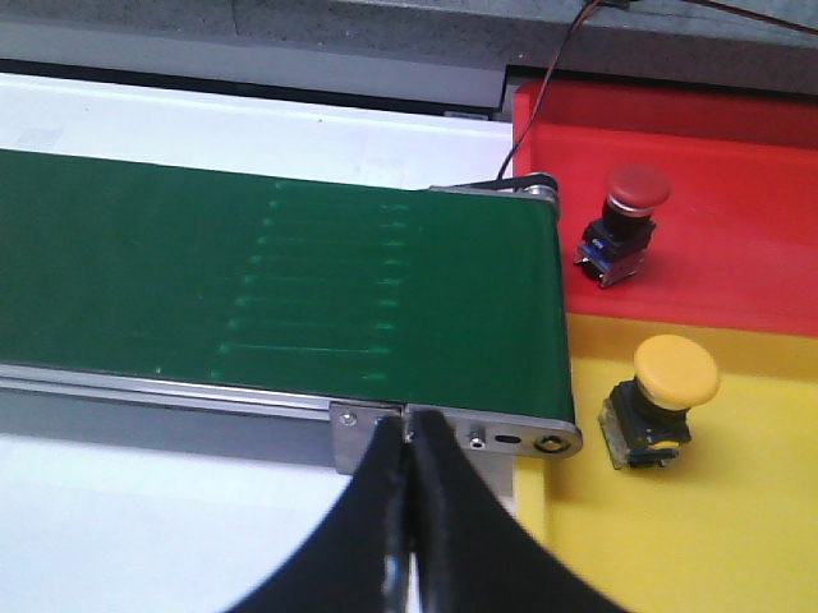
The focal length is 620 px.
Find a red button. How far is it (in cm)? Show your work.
Location: (637, 185)
Edge pixels: (609, 185), (670, 185)
Size in pixels = 670 − 609 = 61 px
Physical size ≈ 3.5 cm
Depth = focal length × physical size ÷ size in pixels = 620 × 3.5 ÷ 61 = 35.6 cm
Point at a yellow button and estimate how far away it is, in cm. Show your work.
Location: (678, 370)
Edge pixels: (639, 383), (713, 358)
Size in pixels = √((713 − 639)² + (383 − 358)²) = 78 px
Physical size ≈ 3.8 cm
Depth = focal length × physical size ÷ size in pixels = 620 × 3.8 ÷ 78 = 30.2 cm
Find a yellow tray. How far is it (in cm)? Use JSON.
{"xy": [713, 530], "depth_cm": 31.5}
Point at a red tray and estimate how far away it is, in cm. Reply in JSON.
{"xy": [731, 262], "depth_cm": 43.7}
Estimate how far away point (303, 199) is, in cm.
36.4
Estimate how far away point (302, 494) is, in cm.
32.3
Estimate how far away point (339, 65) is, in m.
0.529
